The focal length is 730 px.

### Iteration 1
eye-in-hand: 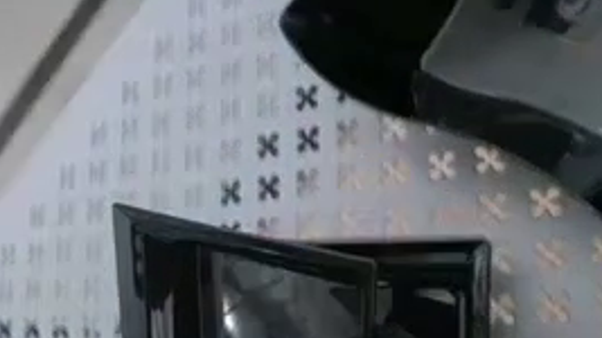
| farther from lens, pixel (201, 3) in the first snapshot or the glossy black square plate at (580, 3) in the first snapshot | pixel (201, 3) in the first snapshot |
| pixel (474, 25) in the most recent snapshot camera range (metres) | 0.17 |

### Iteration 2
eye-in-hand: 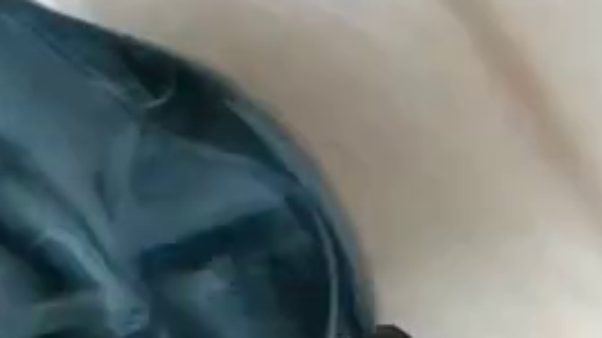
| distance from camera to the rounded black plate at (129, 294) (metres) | 0.12 |

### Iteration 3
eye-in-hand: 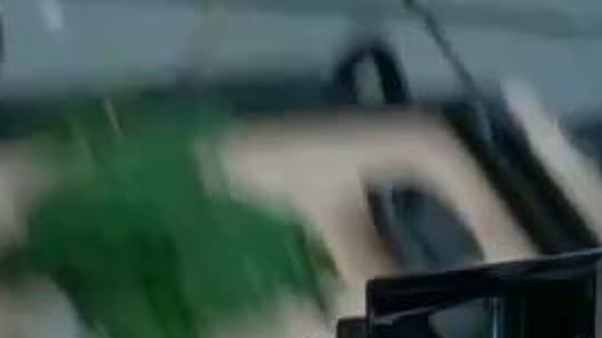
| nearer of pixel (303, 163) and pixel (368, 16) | pixel (303, 163) |
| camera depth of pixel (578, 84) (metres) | 3.26 |
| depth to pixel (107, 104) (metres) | 0.38 |

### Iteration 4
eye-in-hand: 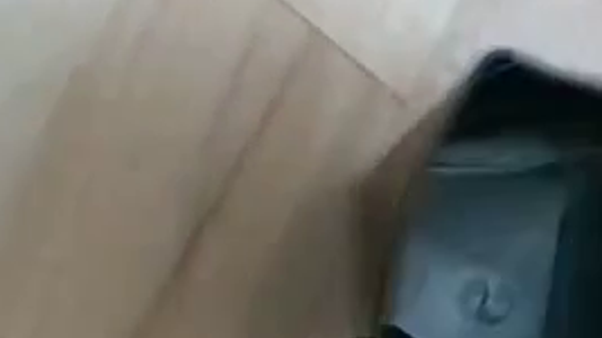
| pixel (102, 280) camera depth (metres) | 0.09 |
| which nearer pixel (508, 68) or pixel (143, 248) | pixel (143, 248) |
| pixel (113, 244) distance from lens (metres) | 0.09 |
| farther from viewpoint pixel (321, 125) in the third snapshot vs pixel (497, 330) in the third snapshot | pixel (321, 125) in the third snapshot |
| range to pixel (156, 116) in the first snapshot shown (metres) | 0.21 |

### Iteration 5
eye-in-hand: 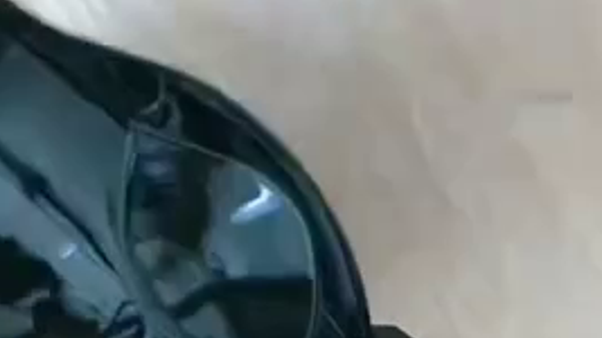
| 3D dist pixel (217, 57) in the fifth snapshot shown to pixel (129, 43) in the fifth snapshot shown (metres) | 0.02 |
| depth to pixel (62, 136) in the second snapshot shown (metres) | 0.12 |
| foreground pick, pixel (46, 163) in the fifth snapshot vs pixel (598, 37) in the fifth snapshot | pixel (46, 163) in the fifth snapshot |
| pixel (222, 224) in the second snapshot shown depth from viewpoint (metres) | 0.11 |
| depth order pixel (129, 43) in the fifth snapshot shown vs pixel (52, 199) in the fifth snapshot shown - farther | pixel (129, 43) in the fifth snapshot shown |
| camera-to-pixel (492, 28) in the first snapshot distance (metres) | 0.17 |
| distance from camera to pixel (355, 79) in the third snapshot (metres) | 0.64 |
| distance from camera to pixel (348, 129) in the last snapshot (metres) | 0.15 |
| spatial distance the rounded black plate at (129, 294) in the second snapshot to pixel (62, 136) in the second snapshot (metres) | 0.03 |
